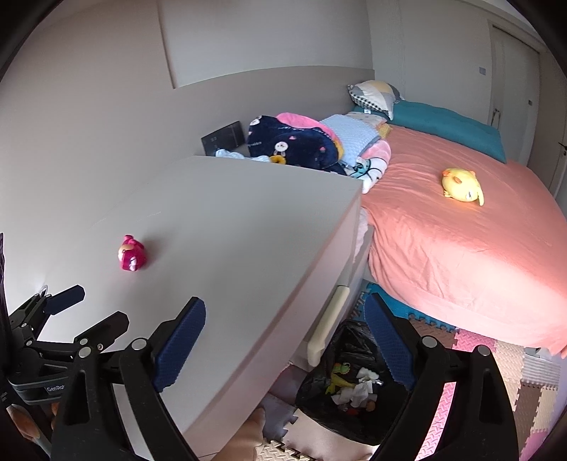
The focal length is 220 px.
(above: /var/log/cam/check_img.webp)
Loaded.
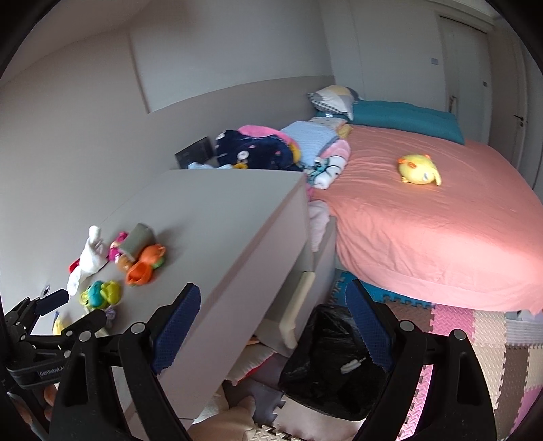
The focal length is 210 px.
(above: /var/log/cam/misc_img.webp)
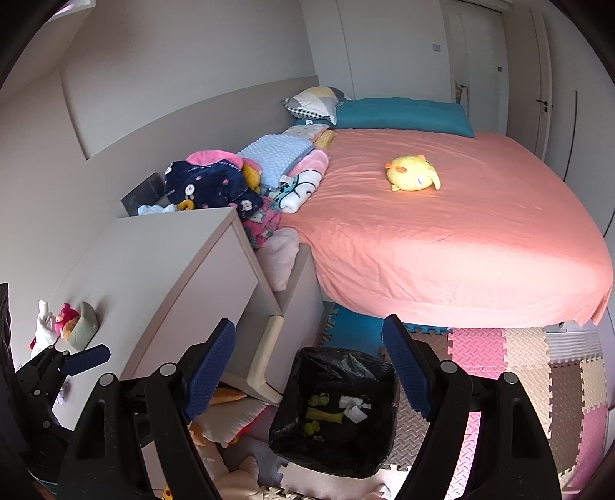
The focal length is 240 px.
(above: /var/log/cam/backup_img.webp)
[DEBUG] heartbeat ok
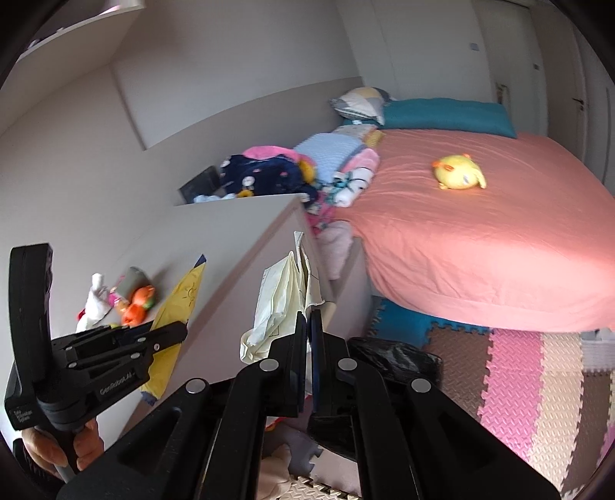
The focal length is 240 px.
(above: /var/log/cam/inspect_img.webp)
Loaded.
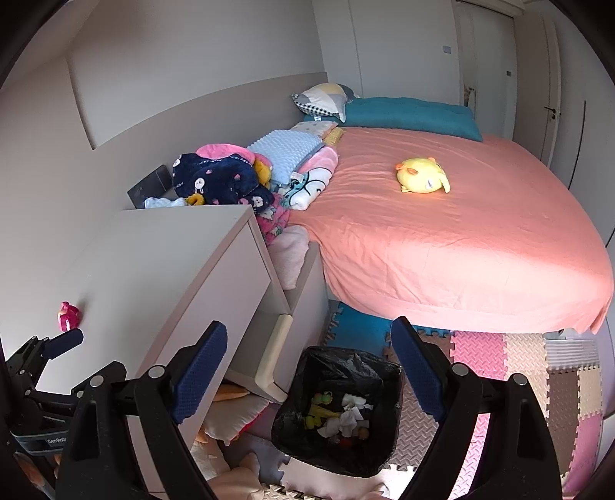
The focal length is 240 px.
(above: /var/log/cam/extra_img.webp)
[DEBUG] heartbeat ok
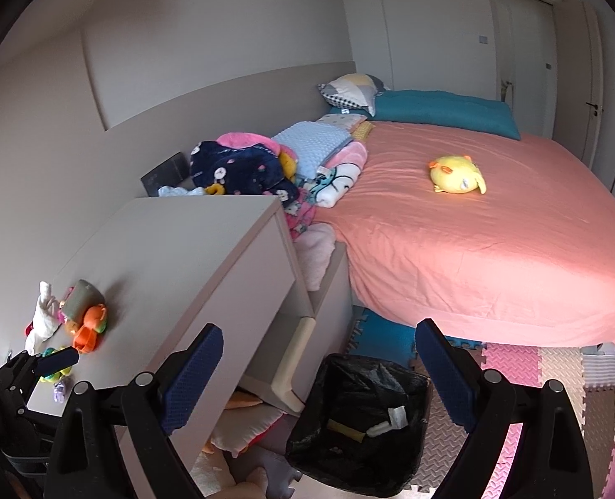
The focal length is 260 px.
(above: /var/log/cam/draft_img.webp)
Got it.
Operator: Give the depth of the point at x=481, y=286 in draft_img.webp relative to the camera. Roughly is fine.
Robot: 629 millimetres
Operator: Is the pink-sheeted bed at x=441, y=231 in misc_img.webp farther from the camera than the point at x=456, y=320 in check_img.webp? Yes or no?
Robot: No
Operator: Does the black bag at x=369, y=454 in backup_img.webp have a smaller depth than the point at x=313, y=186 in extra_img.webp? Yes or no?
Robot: Yes
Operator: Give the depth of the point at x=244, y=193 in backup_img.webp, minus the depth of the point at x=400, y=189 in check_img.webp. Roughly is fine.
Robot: -137 millimetres
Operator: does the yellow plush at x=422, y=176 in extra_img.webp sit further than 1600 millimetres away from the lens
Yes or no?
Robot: No
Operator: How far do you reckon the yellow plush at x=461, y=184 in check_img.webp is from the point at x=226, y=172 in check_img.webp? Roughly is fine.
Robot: 869 millimetres
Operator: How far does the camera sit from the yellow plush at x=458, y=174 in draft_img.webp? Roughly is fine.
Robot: 733 millimetres
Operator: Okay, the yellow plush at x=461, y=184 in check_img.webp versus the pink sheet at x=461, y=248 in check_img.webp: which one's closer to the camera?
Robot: The pink sheet
